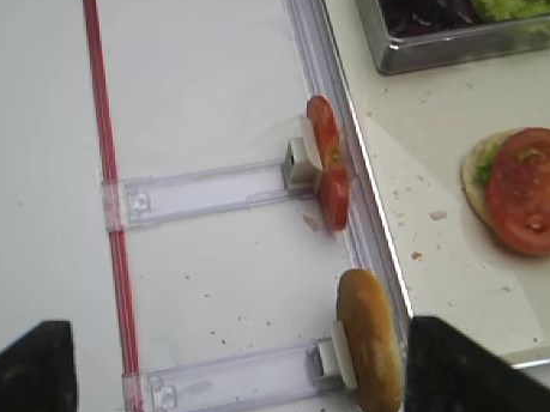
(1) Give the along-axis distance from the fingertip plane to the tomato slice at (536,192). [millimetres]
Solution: 268
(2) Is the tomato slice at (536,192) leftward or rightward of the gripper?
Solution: right
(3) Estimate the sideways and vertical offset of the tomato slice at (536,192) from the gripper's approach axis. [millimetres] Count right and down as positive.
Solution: 200, 54
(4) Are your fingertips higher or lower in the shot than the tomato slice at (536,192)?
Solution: lower
